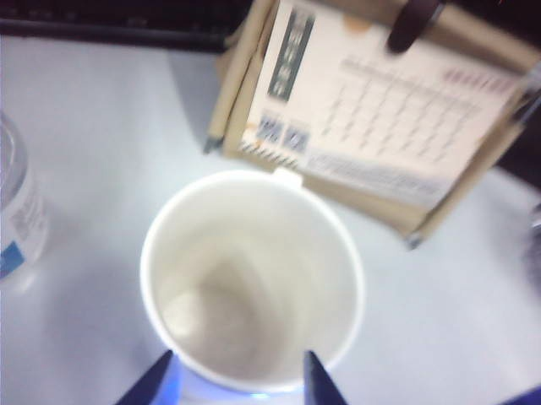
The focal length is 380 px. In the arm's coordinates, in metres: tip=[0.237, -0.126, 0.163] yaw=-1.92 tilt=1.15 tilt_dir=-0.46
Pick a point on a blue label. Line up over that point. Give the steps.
Blue label: pixel (12, 259)
Going straight down, the gripper lands at: (223, 379)
Error right in the image ≈ -0.108 m
Error up in the image ≈ 0.068 m
Image right, in the arm's axes = (cos(yaw), sin(yaw)) = (cos(-1.92), sin(-1.92)) = (-0.342, -0.940)
Image up, in the arm's axes = (-sin(yaw), cos(yaw)) = (0.940, -0.342)
Move = error right × image right + error up × image up = -0.108 × (-0.342, -0.940) + 0.068 × (0.940, -0.342) = (0.101, 0.078) m
Goal = tip + move = (0.237, -0.126) + (0.101, 0.078) = (0.338, -0.048) m
Length of the move = √(0.101² + 0.078²) = 0.128 m
Lined up before moving (within 0.02 m)? 0.128 ≥ 0.02, so no
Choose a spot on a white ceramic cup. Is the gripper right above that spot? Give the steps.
White ceramic cup: pixel (252, 283)
Going straight down, the gripper lands at: (223, 379)
Error right in the image ≈ 0.021 m
Error up in the image ≈ 0.070 m
Image right, in the arm's axes = (cos(yaw), sin(yaw)) = (cos(-1.92), sin(-1.92)) = (-0.342, -0.940)
Image up, in the arm's axes = (-sin(yaw), cos(yaw)) = (0.940, -0.342)
Move = error right × image right + error up × image up = 0.021 × (-0.342, -0.940) + 0.070 × (0.940, -0.342) = (0.059, -0.044) m
Goal = tip + move = (0.237, -0.126) + (0.059, -0.044) = (0.296, -0.170) m
Length of the move = √(0.059² + (-0.044)²) = 0.074 m
Lined up (within 0.02 m)? 0.074 ≥ 0.02, so no
